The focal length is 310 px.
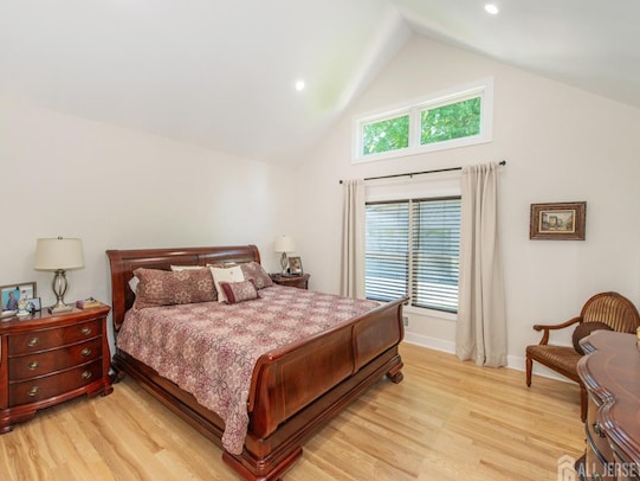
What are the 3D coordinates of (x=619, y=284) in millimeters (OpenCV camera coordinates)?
(2761, 408, 3018)

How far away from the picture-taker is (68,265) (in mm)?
2401

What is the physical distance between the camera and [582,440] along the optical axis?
2.32 metres

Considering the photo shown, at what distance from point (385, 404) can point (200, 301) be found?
6.50ft

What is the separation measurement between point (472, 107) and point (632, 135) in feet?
4.80

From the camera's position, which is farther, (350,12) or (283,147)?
(283,147)

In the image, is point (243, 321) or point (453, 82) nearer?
point (243, 321)

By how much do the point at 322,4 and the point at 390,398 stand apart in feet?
12.1

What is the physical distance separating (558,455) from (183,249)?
377 centimetres

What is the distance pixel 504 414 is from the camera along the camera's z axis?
8.59 ft

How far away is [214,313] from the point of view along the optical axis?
2.71 m

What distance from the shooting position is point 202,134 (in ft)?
12.4

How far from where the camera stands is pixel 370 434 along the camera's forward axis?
2315 millimetres

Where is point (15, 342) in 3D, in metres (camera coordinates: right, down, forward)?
(-2.28, 0.76, 2.19)

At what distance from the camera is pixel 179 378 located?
2.20m

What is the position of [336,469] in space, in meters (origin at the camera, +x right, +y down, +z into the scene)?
(0.10, 1.45, 1.97)

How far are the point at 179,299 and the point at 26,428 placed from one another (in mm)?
1387

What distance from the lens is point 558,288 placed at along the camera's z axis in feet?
10.8

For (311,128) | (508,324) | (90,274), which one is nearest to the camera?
(90,274)

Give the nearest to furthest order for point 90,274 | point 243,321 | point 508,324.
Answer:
point 243,321 < point 90,274 < point 508,324

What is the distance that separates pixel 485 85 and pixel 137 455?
15.5 feet

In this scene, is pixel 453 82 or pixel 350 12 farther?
pixel 453 82

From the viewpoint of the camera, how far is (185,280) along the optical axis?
3.05 meters
